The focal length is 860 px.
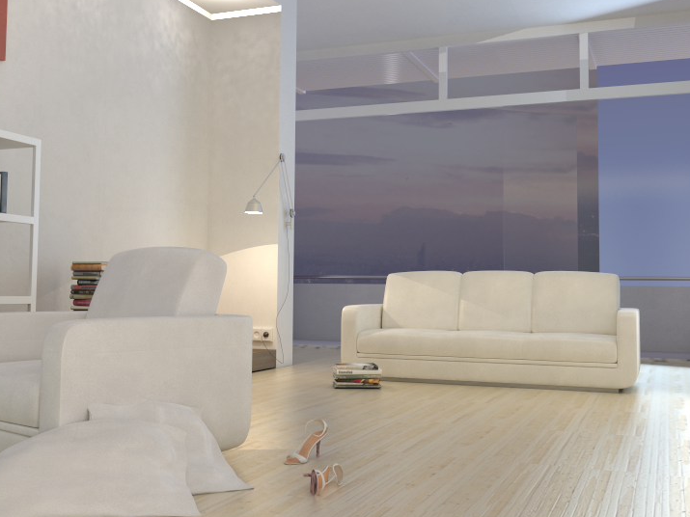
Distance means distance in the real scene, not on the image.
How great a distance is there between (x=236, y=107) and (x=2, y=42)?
2.72 meters

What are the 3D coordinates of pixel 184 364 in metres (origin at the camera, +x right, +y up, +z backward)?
(-0.59, -0.39, -3.13)

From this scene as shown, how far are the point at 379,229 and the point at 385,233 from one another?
0.44 ft

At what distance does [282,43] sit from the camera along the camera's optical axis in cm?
763

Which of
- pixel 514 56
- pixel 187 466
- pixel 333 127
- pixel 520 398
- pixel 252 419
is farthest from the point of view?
pixel 333 127

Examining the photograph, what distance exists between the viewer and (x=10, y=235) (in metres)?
5.39

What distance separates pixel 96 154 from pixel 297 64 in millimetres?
4807

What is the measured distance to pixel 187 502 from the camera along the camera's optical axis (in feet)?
8.64

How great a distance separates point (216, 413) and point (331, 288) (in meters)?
8.06

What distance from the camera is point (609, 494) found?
9.75 feet

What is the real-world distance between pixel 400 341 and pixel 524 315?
1037 millimetres

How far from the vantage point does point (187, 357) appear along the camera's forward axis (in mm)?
3141

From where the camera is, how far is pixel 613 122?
909 centimetres

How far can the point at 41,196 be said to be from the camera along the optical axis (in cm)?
567

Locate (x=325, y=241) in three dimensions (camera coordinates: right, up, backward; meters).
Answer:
(-0.33, 0.29, -14.39)

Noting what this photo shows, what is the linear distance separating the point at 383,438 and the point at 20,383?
68.6 inches

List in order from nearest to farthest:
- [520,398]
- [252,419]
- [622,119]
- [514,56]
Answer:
[252,419] → [520,398] → [622,119] → [514,56]

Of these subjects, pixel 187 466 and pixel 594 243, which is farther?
pixel 594 243

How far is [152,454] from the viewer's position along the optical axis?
8.85 ft

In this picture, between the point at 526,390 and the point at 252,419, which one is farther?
the point at 526,390

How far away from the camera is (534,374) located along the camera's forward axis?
6161 mm

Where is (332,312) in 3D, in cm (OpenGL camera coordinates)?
(-17, -72, -1128)

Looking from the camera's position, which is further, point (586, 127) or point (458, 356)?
point (586, 127)
